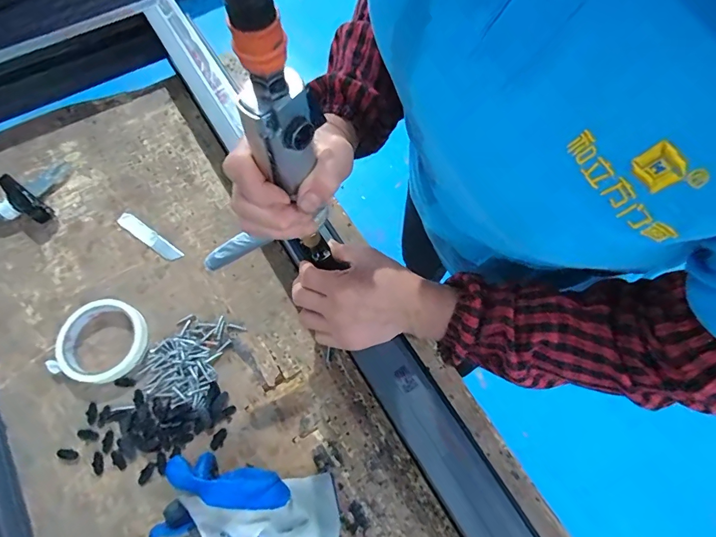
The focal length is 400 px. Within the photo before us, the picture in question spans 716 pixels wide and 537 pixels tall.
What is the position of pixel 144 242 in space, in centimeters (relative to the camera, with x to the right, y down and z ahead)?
(-28.0, -3.4, 52.2)

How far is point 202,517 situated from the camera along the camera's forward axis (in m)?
0.348

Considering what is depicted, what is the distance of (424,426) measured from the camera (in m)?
0.384

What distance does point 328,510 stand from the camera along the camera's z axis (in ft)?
1.281

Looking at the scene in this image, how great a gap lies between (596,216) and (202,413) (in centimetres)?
42.1

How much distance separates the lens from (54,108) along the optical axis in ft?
1.983

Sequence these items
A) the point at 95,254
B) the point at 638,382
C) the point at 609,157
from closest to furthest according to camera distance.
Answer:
1. the point at 609,157
2. the point at 638,382
3. the point at 95,254

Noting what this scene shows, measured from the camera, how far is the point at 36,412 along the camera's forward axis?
44.2 centimetres

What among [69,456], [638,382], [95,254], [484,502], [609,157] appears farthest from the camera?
[95,254]

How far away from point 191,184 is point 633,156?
1.717 ft

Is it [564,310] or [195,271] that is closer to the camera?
[564,310]

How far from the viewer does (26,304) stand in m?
0.485

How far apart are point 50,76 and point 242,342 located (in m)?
0.501

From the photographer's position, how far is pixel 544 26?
0.649 ft

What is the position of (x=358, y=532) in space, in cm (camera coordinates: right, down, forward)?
(-0.1, 26.8, 40.7)

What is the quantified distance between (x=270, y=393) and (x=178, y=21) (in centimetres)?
54.1

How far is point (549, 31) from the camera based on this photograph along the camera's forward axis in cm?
19.8

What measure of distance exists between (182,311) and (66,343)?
12.8 centimetres

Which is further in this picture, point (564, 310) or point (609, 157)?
point (564, 310)

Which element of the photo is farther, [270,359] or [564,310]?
[270,359]

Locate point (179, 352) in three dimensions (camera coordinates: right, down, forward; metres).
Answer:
(-0.208, 0.098, 0.463)

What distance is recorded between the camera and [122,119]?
60.5cm

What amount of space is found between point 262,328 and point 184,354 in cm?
9.2
